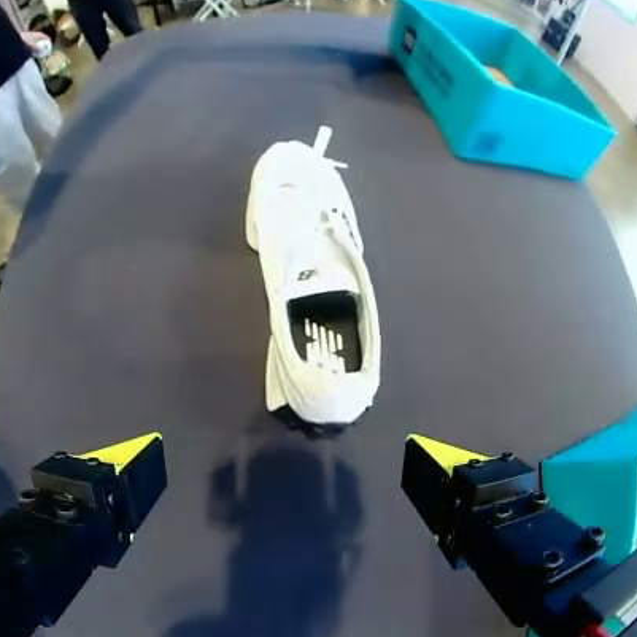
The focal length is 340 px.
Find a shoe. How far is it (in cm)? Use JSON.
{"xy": [321, 377], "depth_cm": 19.7}
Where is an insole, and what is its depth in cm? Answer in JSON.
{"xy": [321, 318], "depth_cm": 27.3}
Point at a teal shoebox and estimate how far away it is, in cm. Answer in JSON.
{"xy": [537, 123], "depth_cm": 29.9}
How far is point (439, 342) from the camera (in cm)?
30.9
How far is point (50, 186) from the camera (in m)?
0.387
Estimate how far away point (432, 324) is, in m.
0.315
